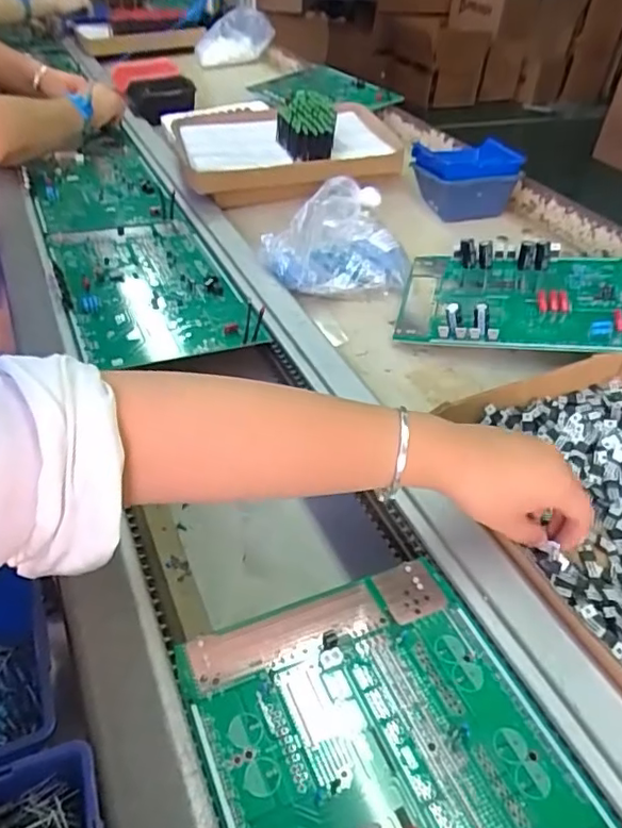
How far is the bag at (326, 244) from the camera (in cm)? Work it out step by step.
Endpoints: (260, 253), (405, 253)
True size ≈ 16.9 cm
Size in the image = 405 - 260 = 145 px
Focal length ≈ 610 px
Distance = focal length * true size / size in the image = 610 * 16.9 / 145 = 71.1 cm
